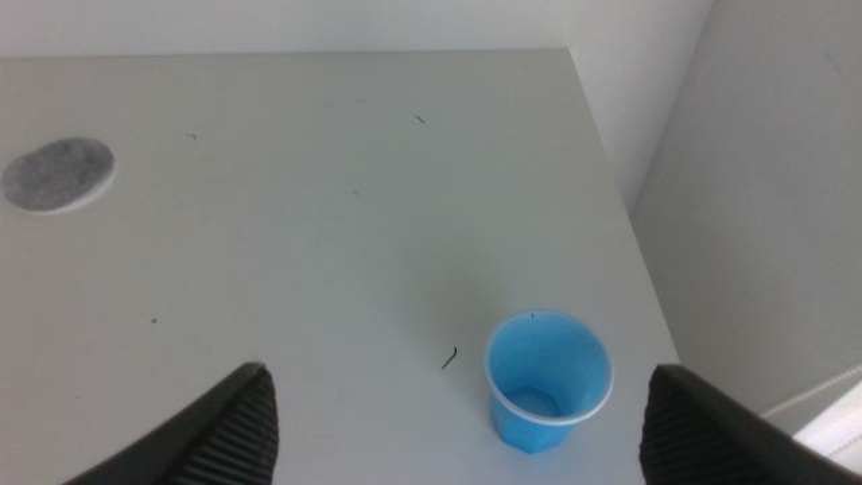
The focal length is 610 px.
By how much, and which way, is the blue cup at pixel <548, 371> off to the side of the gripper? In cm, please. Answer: right 6.8 cm
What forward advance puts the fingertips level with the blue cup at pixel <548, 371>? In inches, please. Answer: 9.2 in
